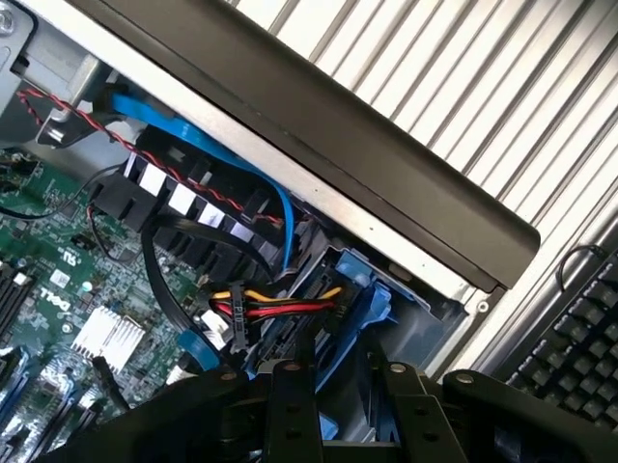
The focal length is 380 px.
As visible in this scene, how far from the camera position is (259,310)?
14.0 centimetres

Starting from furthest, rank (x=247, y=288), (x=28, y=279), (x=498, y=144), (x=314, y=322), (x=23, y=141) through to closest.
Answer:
(x=498, y=144) > (x=28, y=279) > (x=23, y=141) > (x=314, y=322) > (x=247, y=288)

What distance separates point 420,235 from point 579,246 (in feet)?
0.88

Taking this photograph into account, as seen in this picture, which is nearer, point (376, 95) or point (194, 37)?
point (194, 37)

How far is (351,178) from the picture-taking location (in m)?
0.16

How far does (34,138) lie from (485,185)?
1.155ft

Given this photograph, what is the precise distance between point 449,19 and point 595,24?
12.5cm

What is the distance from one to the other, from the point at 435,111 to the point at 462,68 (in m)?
0.04

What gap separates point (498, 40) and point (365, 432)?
32.6cm

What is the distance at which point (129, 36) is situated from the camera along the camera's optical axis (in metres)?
0.15

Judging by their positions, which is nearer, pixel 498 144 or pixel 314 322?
pixel 314 322

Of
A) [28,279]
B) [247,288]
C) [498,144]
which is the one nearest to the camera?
[247,288]

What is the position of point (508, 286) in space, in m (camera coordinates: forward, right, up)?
(0.165, 0.087, -0.022)

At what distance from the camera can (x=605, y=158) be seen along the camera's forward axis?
337mm

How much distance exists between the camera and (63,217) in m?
0.31

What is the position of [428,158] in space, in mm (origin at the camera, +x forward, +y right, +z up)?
(160, 51, 33)

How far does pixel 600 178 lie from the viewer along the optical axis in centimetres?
33.9

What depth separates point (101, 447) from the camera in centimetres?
7.3

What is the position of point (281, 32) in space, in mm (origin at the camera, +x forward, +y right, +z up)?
(313, -23, 169)

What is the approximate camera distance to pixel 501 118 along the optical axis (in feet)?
1.09

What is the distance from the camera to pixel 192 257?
9.34 inches

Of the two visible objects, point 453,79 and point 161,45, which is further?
point 453,79

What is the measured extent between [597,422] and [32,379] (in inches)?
19.46
